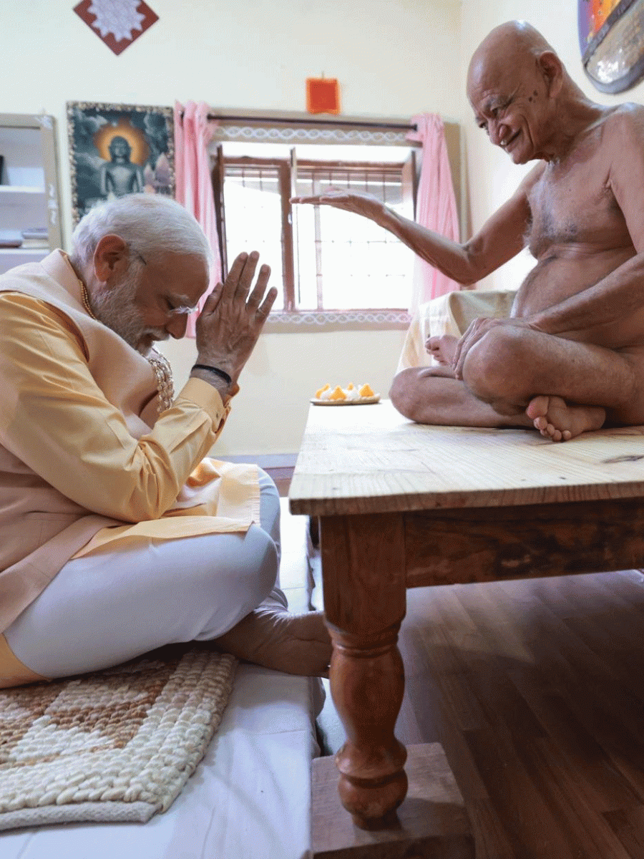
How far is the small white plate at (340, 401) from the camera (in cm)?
196.5
